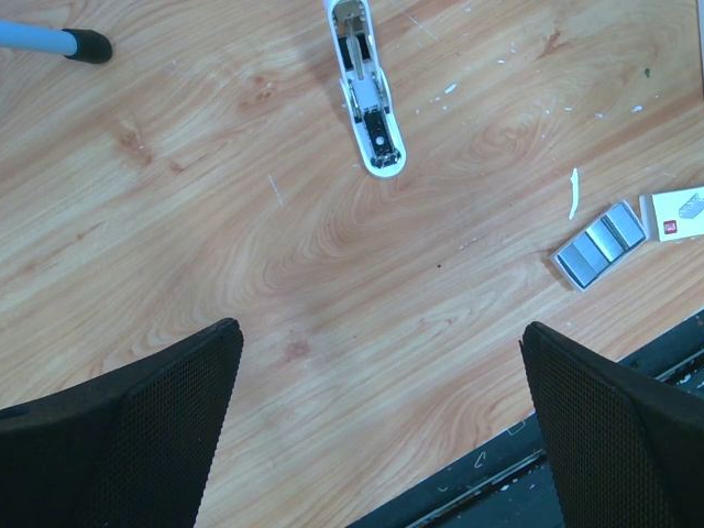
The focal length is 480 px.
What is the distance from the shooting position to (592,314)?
0.302 metres

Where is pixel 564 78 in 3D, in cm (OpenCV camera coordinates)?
(14.1, -12.3, 30.6)

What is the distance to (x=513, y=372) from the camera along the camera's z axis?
0.995ft

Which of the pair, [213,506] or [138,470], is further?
[213,506]

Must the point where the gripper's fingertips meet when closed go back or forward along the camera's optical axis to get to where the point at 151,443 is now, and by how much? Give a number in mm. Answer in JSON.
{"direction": "back", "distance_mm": 53}

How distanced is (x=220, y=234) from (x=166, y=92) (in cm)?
9.9

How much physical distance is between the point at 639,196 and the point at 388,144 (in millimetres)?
168

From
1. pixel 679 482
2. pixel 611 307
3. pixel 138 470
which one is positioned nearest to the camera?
pixel 679 482

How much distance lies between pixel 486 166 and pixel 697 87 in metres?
0.153

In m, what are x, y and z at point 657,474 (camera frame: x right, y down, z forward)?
(0.049, 0.034, 0.073)

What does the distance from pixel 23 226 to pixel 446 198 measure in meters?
0.275

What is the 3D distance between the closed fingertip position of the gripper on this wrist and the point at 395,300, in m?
0.160

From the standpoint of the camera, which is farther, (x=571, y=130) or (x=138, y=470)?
(x=571, y=130)

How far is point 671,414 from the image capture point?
0.241 feet

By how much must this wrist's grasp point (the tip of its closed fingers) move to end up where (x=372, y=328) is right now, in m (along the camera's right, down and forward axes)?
(0.005, 0.022, 0.159)

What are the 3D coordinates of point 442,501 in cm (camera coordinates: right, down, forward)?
(6.1, 15.9, 31.2)

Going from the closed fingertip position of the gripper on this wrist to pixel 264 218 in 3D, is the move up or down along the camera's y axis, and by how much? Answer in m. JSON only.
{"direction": "up", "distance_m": 0.050}

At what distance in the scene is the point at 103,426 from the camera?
0.079 meters

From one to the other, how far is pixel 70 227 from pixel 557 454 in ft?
1.040

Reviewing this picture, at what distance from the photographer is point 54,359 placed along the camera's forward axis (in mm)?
317

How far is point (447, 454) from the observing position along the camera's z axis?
11.98 inches

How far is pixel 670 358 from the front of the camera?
304 millimetres

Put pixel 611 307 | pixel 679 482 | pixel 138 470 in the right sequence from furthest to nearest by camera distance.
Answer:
pixel 611 307, pixel 138 470, pixel 679 482

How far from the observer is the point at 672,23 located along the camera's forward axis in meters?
0.303

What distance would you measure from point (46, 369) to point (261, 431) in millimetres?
145

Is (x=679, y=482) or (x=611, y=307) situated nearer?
(x=679, y=482)

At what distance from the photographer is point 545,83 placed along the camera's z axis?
30.6 cm
